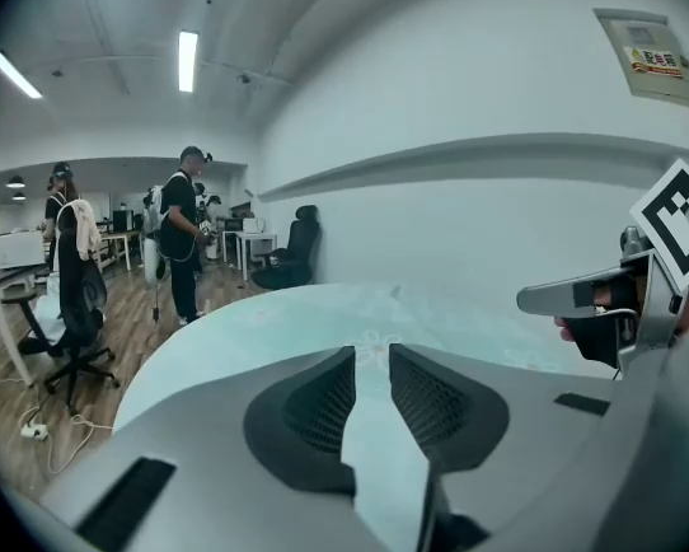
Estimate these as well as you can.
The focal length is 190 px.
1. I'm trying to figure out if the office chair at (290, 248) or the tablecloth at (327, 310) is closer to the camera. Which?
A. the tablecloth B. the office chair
A.
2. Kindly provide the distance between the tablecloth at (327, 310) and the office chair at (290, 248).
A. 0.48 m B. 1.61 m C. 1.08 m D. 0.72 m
B.
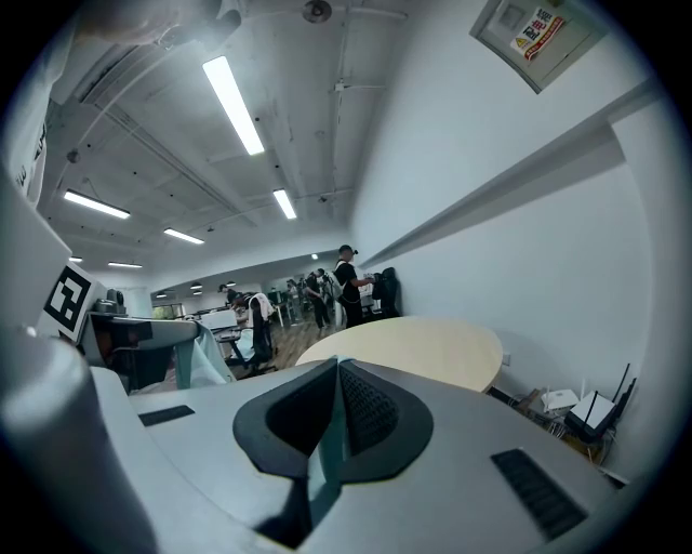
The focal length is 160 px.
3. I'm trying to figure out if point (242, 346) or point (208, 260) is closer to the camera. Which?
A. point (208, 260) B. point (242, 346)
B.
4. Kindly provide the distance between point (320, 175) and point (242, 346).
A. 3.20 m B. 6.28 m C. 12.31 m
A.
